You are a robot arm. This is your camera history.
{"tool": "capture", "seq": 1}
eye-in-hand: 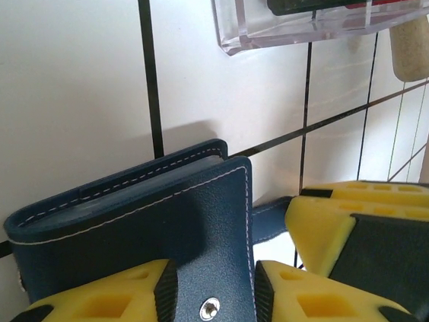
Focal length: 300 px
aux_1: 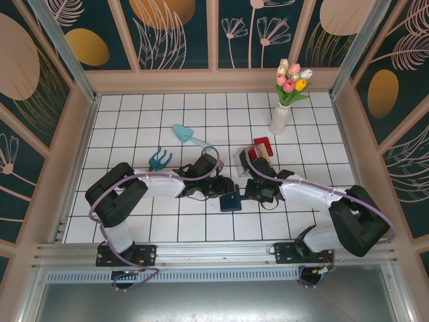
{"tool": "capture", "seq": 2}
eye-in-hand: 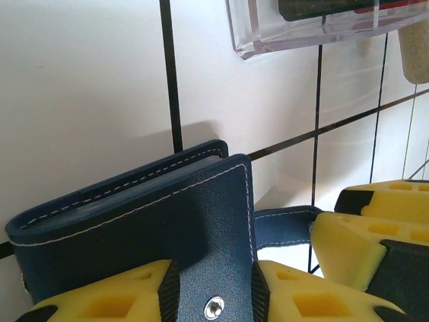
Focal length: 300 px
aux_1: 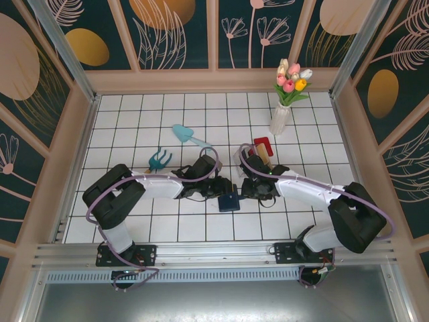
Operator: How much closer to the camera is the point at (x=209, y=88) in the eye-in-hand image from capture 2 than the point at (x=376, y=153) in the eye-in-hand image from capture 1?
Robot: 17.1 cm
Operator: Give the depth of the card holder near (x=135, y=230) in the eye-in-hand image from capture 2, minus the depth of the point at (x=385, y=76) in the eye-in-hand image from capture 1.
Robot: -17.6 cm
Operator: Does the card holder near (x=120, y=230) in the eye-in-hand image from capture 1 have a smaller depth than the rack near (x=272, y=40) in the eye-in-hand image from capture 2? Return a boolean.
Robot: true
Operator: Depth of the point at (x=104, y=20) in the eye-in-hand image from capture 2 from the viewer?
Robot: 8.2 cm
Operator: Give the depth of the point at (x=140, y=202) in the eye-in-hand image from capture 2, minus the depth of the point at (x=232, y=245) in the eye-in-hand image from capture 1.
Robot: -2.7 cm
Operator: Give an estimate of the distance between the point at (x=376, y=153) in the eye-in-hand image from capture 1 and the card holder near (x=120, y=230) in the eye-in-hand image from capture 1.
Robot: 27.2 cm
